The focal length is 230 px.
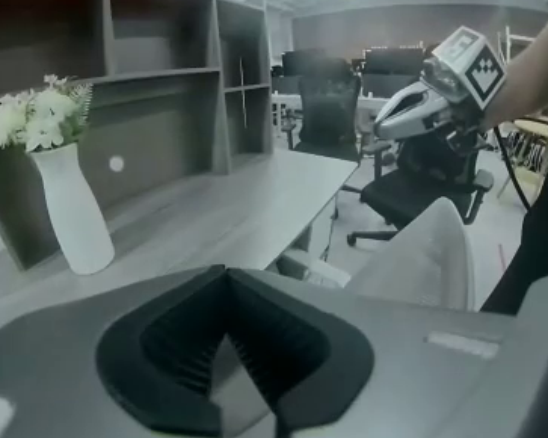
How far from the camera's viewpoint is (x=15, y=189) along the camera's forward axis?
31.6cm

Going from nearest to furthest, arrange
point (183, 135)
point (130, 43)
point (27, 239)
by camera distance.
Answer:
1. point (27, 239)
2. point (130, 43)
3. point (183, 135)

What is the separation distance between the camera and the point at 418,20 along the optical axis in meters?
3.348

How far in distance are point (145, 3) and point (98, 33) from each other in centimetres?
19.0

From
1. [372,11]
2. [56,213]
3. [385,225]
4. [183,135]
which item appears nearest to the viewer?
[56,213]

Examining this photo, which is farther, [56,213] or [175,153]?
[175,153]

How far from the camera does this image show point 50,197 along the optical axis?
0.262m

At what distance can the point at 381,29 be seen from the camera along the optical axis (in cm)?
371.9

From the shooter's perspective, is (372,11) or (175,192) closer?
(175,192)

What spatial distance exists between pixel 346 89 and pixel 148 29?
178.1 centimetres

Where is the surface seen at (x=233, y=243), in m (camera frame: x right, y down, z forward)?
(-0.081, 0.052, 0.468)

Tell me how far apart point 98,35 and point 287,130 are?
1605 millimetres

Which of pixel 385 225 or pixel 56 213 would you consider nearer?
pixel 56 213

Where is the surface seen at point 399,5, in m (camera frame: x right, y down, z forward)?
(2.961, -4.175, 3.320)

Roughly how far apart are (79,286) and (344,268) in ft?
4.421

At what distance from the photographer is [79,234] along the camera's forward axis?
1.042 ft

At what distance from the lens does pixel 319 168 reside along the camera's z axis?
0.798 meters

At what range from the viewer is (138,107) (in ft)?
1.707

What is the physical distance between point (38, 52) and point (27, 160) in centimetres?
26.5

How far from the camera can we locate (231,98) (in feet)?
2.585

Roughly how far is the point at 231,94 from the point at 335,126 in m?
1.358

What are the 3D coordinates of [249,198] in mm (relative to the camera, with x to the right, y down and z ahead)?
(-65, -55, 624)

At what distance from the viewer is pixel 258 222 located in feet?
1.753
